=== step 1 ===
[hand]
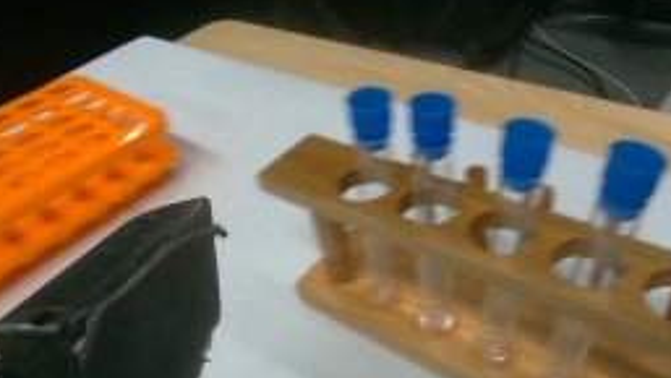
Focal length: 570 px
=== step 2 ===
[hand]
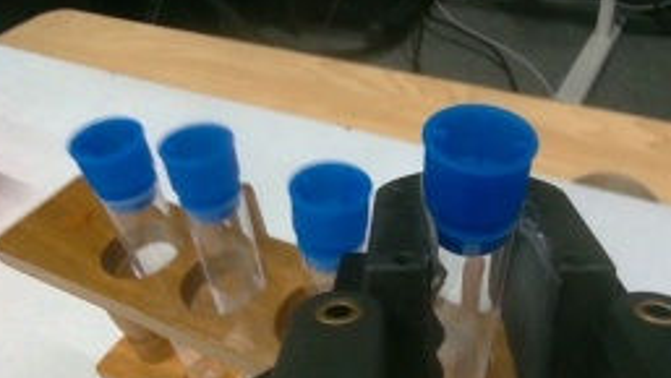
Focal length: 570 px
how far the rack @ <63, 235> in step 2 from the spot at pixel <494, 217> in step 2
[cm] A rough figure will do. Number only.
15

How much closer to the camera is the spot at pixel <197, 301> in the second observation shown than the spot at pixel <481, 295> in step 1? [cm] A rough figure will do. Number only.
11

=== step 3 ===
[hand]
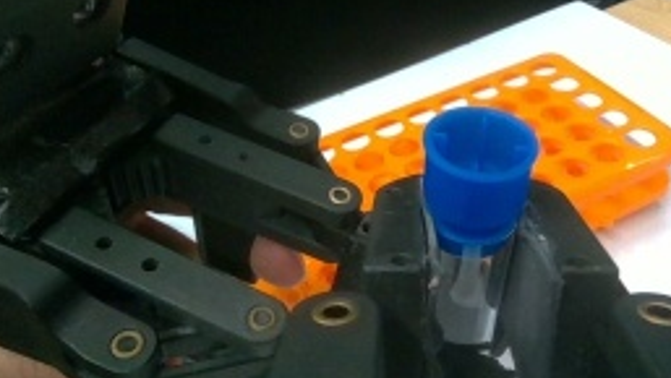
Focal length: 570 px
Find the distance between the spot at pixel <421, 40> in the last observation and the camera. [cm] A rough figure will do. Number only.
124

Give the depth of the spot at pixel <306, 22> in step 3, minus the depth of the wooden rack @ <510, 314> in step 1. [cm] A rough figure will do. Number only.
86

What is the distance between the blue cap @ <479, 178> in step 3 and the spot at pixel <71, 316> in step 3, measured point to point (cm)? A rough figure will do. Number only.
8

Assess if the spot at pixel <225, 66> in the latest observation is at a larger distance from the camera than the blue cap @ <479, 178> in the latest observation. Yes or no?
yes

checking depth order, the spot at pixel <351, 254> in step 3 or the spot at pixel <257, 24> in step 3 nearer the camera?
spot at pixel <351, 254> in step 3

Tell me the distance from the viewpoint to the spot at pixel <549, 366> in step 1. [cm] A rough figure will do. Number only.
21

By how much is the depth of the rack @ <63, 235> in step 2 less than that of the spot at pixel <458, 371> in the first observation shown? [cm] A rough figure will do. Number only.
6

